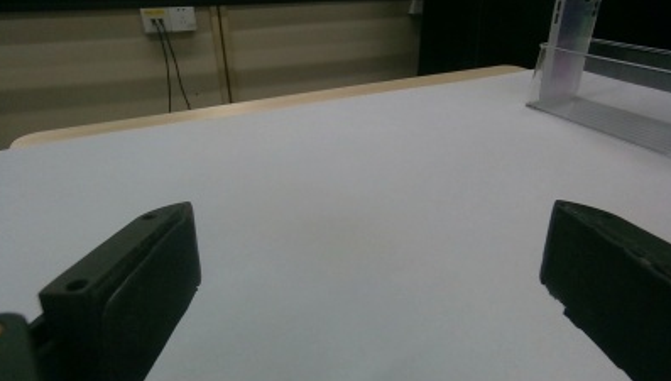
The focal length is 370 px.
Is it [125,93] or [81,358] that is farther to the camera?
[125,93]

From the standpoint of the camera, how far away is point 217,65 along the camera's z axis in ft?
4.630

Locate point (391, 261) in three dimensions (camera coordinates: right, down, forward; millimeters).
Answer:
(34, 43, 223)

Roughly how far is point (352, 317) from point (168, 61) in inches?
54.07

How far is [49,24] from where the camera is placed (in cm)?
108.8

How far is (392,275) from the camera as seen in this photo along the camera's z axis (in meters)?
0.214

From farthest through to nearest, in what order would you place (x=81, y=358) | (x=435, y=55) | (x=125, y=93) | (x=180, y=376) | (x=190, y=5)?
1. (x=435, y=55)
2. (x=125, y=93)
3. (x=190, y=5)
4. (x=180, y=376)
5. (x=81, y=358)

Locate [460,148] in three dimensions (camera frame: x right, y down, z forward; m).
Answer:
(0.121, -0.041, 0.355)

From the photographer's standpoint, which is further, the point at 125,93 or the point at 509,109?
the point at 125,93

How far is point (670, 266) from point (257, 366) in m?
0.153

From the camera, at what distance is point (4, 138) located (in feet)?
3.774

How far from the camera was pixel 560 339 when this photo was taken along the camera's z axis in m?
0.179

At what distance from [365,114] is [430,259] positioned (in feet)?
0.780

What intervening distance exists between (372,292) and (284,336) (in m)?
0.054

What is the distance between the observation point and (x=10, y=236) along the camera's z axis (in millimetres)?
236

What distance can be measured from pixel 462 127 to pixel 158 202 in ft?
1.007

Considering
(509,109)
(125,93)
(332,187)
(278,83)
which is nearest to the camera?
(332,187)

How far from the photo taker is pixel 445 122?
0.406m

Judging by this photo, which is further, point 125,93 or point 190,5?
point 125,93

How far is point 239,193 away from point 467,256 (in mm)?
169

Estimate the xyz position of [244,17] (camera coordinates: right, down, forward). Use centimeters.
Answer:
(-34.6, -65.4, 138.9)

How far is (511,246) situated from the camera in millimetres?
236

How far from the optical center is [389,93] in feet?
1.591
